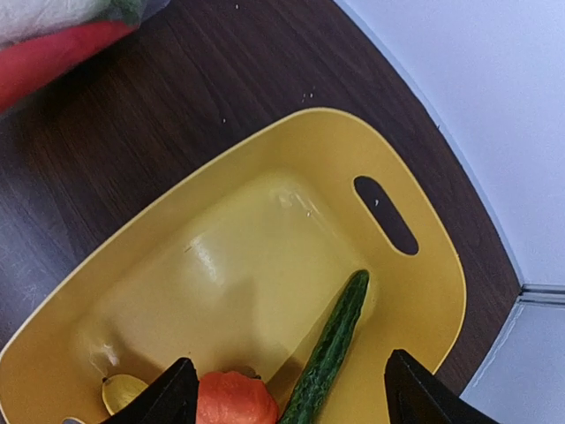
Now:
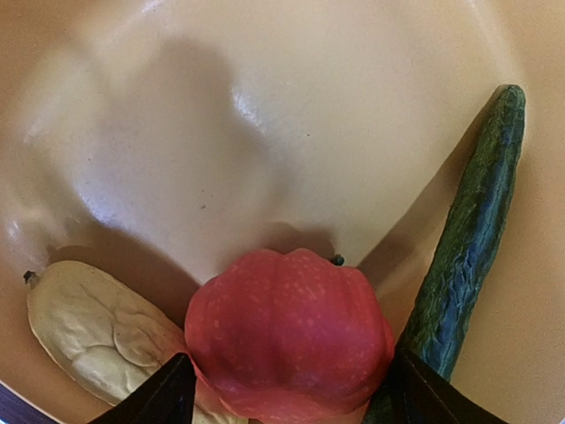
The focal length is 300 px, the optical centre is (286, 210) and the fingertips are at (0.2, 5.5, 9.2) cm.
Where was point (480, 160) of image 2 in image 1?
[330, 322]
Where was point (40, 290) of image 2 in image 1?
[112, 386]
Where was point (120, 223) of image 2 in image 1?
[146, 355]
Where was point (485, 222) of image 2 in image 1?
[325, 355]
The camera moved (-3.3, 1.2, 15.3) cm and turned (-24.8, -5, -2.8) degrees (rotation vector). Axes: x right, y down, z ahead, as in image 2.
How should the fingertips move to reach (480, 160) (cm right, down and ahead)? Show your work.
Same point in image 1: (330, 322)
Lens distortion: too large to triangulate
Depth by eye ≈ 12.4 cm
Right of the camera ≈ 9.5 cm
Down from the camera ≈ -2.4 cm
From the fingertips = (right, down, depth) − fingertips = (9.5, -2.4, 12.4) − (0.2, 5.5, 9.2) = (9.3, -7.9, 3.2) cm
Would closing now pinch that exact spot? no
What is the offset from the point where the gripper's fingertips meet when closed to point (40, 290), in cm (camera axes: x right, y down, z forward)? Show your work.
Same point in image 1: (112, 386)
Lens distortion: large, but it mostly cancels out here
Without the rotation = (112, 386) rotated by (24.8, 5, 2.8) degrees = (161, 229)
Parallax in x = 161 − 40 = 121 px
Pixels from centre = 161 − 286 = -125 px
Depth = (focal length × move right − pixels from centre × move ahead) ÷ parallax = (300 × (-3.3) − (-125) × 15.3) ÷ 121 = (-990 − (-1912.5)) ÷ 121 = 922.5 ÷ 121 = 7.6 cm
Right of the camera ≈ -8.5 cm
Down from the camera ≈ 2.8 cm
From the fingertips = (right, down, depth) − fingertips = (-8.5, 2.8, 7.6) − (0.2, 5.5, 9.2) = (-8.7, -2.7, -1.6) cm
Would closing now pinch that exact spot? no
